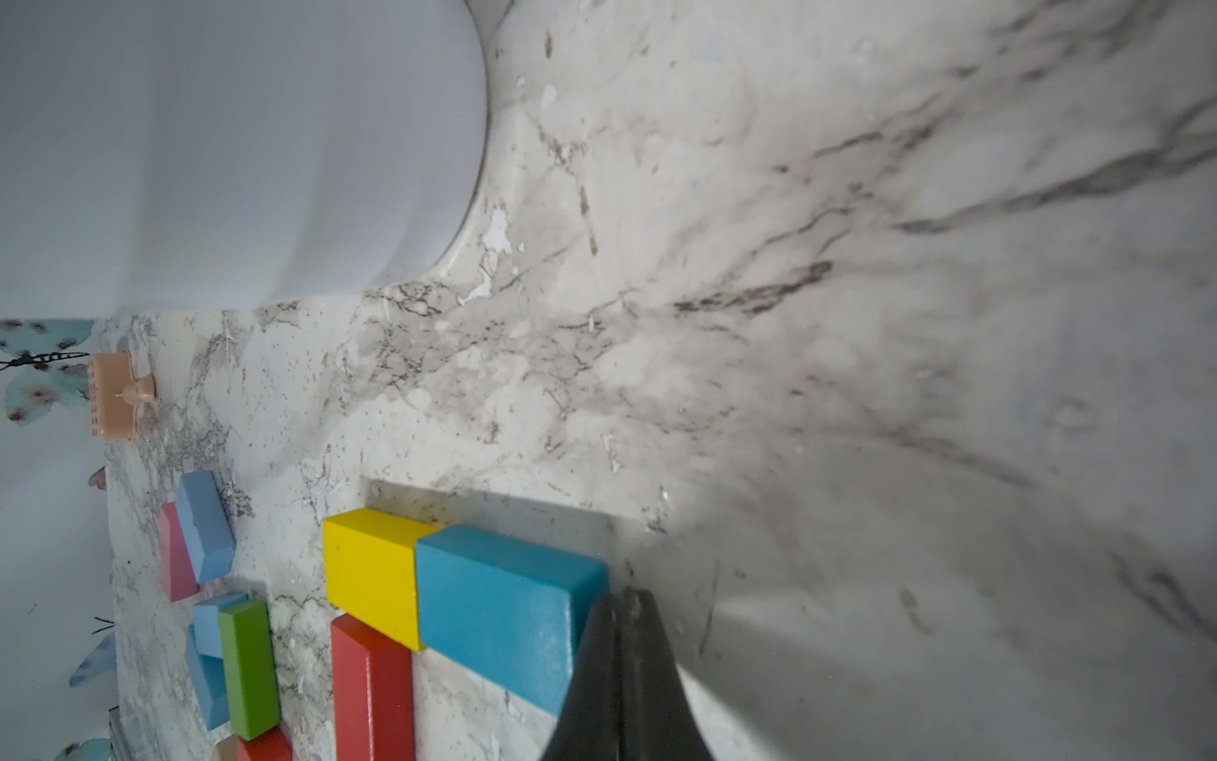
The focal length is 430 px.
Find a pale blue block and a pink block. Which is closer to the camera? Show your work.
Pale blue block: at (209, 609), depth ≈ 25.2 cm
Pink block: at (179, 582), depth ≈ 30.7 cm
Compare the depths: 25.2 < 30.7
Answer: pale blue block
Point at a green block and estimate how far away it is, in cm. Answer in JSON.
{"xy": [251, 680], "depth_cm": 22.4}
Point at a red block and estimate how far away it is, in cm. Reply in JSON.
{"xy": [374, 688], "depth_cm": 14.4}
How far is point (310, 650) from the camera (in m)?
0.21
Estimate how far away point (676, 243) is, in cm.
9.1
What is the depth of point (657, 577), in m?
0.10
